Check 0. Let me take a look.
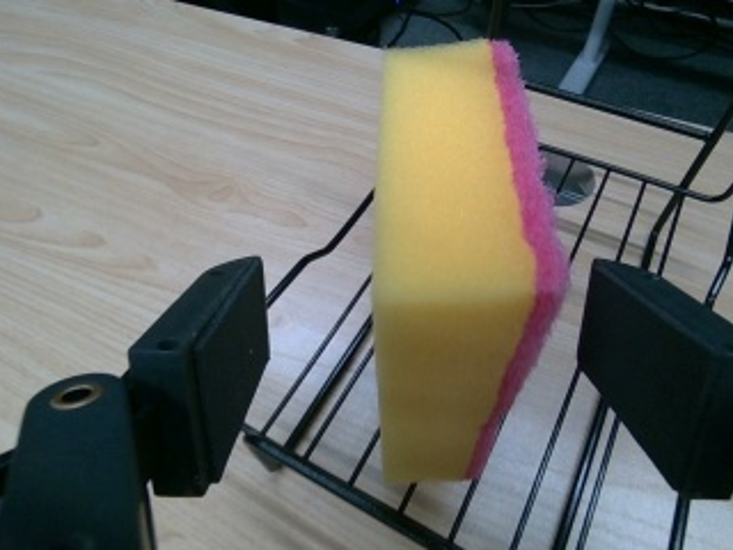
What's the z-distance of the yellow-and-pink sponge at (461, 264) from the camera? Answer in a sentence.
The camera sees the yellow-and-pink sponge at (461, 264) at a depth of 7.6 cm.
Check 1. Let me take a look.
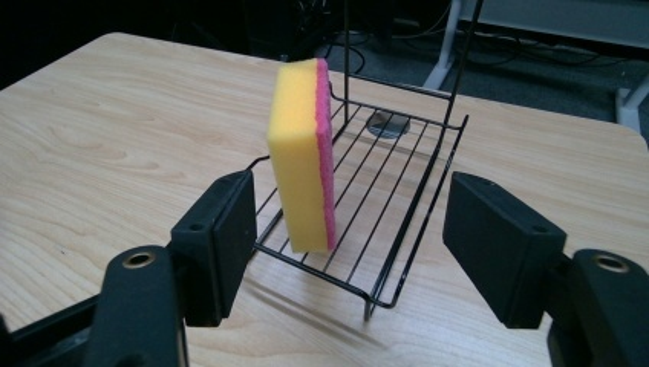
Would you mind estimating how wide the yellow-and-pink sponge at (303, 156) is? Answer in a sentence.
Edge to edge, the yellow-and-pink sponge at (303, 156) spans 3.0 cm.
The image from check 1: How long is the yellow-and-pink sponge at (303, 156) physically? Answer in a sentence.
The actual length of the yellow-and-pink sponge at (303, 156) is close to 12.2 cm.
